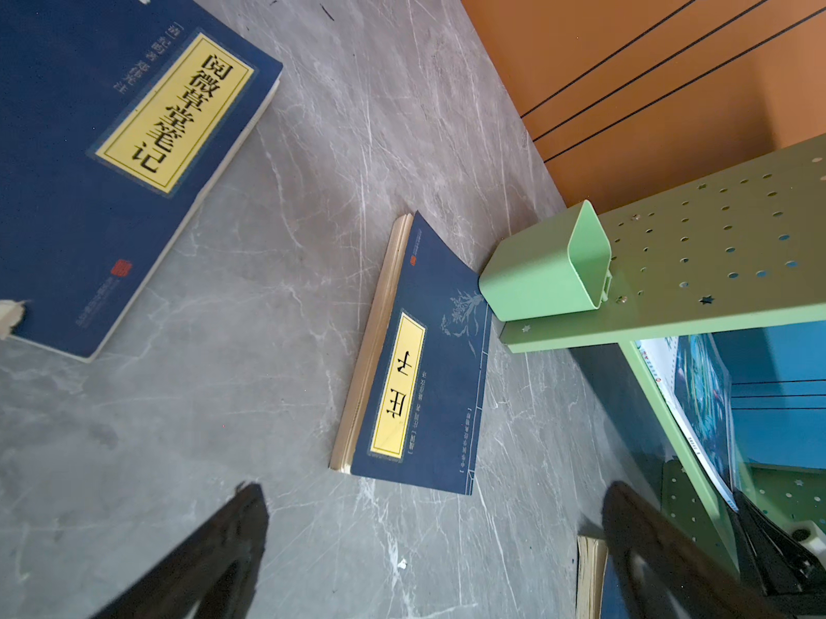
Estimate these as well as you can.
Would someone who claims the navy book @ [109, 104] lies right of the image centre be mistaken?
yes
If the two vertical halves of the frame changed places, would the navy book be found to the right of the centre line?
yes
